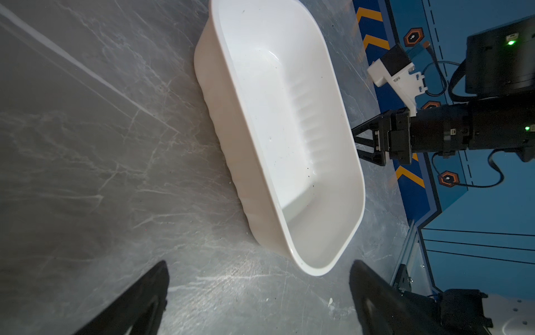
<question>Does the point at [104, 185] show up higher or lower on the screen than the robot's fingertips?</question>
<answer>higher</answer>
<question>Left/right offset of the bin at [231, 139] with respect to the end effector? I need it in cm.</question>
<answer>left 2.4</answer>
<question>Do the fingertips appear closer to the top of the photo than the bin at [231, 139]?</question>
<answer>no</answer>
